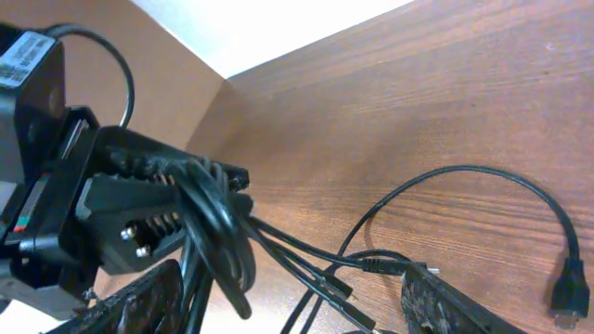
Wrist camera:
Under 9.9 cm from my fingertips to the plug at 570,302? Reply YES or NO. NO
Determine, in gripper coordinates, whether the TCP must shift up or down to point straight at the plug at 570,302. down
